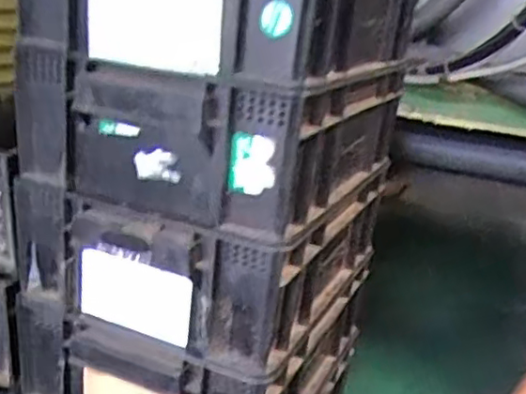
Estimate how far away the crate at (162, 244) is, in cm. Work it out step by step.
Edge pixels: (65, 314), (368, 262)
Actual span ≈ 29.5 cm
Apparent span = √((368 − 65)² + (314 − 262)²) = 307 px
Focal length ≈ 650 px
Depth = focal length × actual span ÷ apparent span = 650 × 29.5 ÷ 307 = 62.5 cm
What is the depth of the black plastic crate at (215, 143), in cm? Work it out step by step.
Edge pixels: (69, 152), (387, 152)
Actual span ≈ 28.8 cm
Apparent span = 387 − 69 = 318 px
Depth = focal length × actual span ÷ apparent span = 650 × 28.8 ÷ 318 = 58.9 cm
